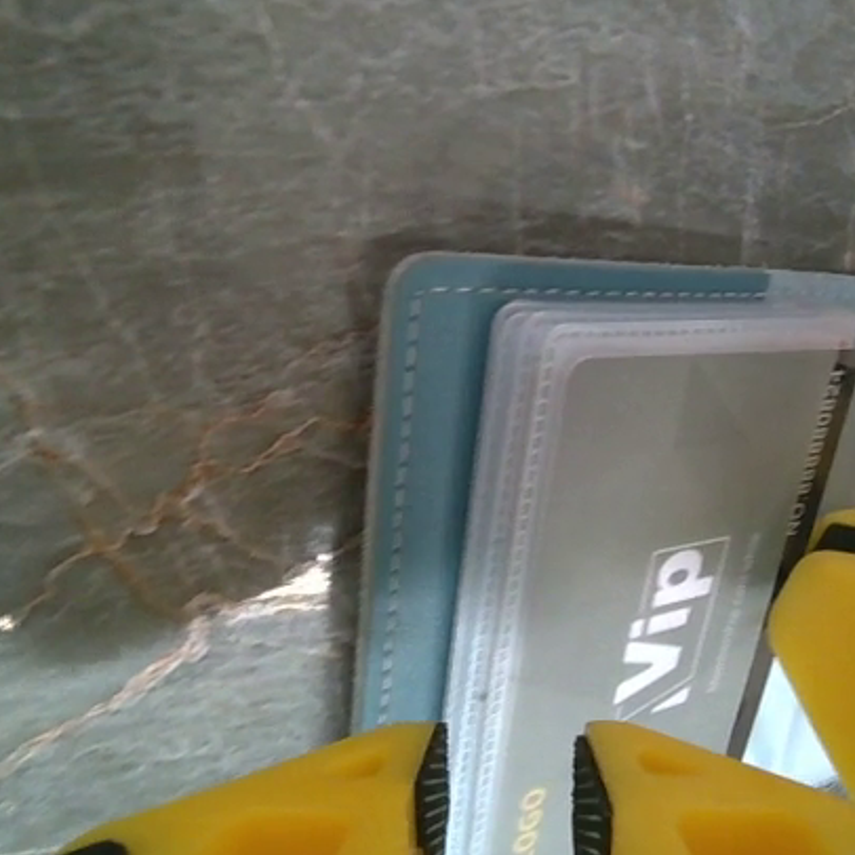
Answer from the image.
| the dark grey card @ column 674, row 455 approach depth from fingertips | 0.03 m |
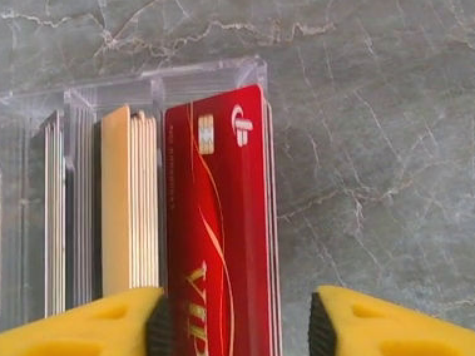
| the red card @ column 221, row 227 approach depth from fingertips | 0.04 m |
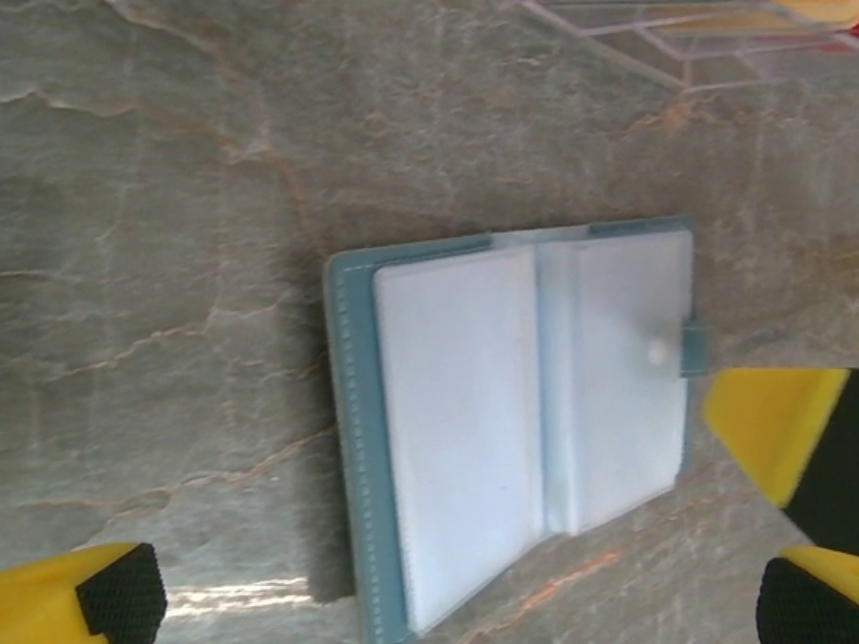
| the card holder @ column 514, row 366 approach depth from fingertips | 0.09 m |
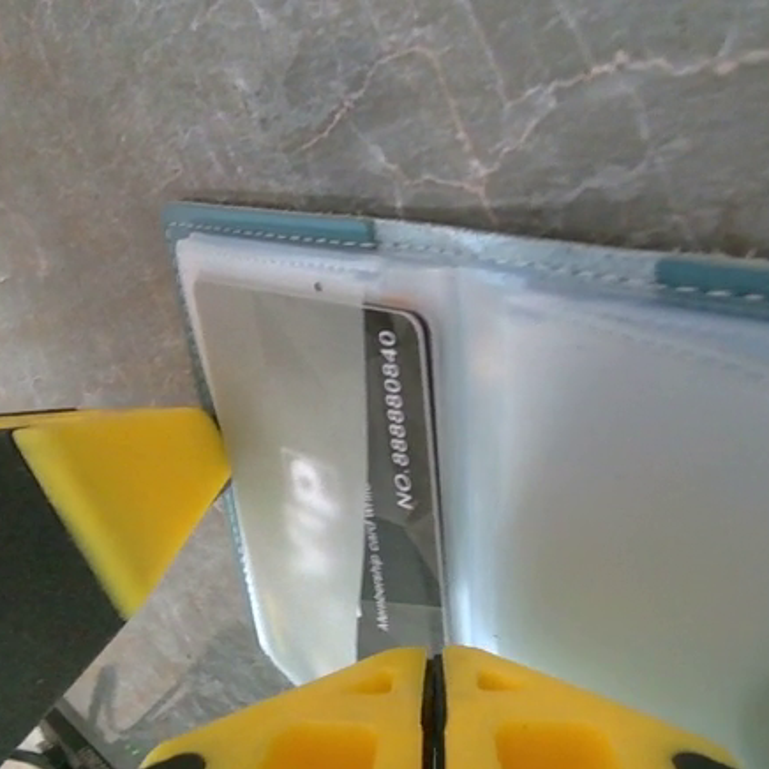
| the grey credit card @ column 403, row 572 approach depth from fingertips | 0.02 m |
